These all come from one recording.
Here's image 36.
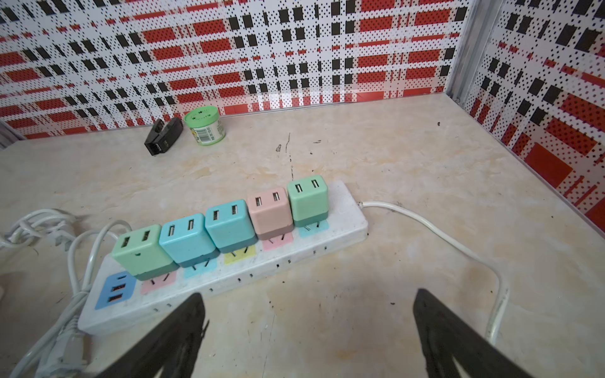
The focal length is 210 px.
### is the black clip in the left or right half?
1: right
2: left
2

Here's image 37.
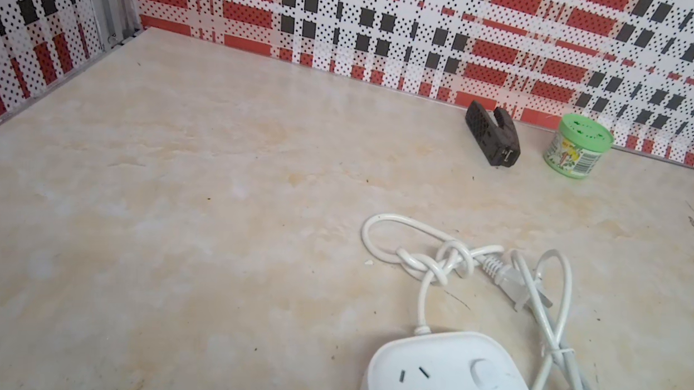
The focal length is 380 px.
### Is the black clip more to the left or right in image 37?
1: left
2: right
2

